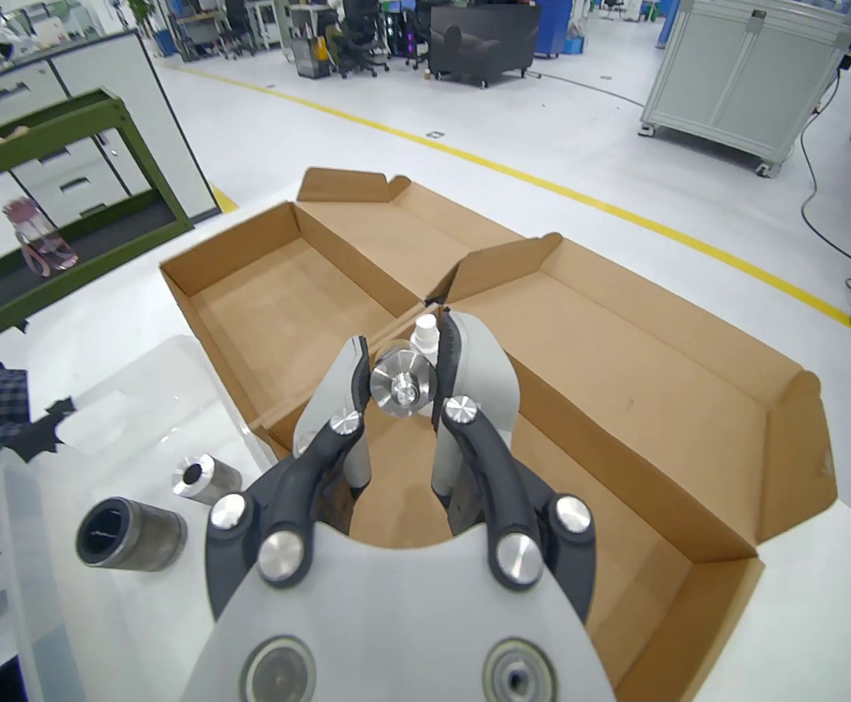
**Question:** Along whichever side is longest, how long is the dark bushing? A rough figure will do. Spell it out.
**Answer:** Eight centimetres

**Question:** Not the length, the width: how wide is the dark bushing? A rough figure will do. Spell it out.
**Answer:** Six centimetres

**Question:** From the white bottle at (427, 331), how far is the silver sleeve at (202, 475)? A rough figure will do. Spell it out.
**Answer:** Twenty-three centimetres

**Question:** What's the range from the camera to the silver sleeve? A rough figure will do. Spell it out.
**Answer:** Twenty-seven centimetres

